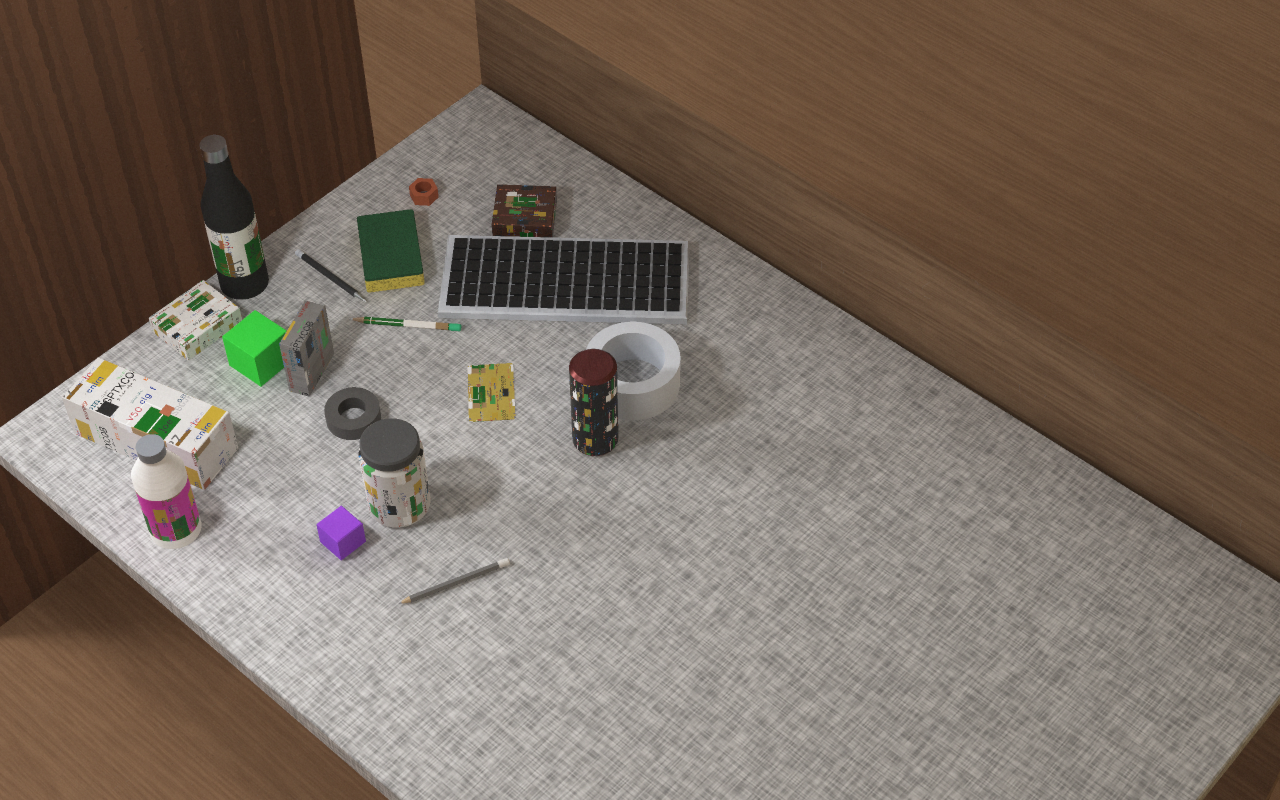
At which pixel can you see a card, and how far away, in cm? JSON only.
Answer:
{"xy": [491, 392], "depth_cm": 235.1}

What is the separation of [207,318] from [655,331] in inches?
21.12

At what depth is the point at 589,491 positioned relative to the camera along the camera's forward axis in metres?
2.259

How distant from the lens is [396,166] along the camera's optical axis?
2.595 metres

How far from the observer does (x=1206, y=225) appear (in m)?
3.468

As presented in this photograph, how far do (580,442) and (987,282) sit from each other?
1311 mm

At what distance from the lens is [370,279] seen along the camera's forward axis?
2.434 m

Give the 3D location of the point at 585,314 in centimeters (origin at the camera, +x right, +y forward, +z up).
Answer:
(-6.6, 241.2, 10.3)

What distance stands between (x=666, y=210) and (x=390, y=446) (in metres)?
0.572

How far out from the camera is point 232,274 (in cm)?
241.3

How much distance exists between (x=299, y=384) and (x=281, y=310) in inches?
5.54

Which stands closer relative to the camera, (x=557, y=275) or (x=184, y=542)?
(x=184, y=542)

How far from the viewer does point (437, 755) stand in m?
2.046

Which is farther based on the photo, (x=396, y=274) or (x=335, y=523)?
(x=396, y=274)

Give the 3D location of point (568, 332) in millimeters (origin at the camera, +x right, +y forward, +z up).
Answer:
(-86, 2412, 81)

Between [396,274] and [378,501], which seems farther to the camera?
[396,274]

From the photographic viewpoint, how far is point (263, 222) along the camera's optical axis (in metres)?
2.925

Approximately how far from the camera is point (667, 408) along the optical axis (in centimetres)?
233.5
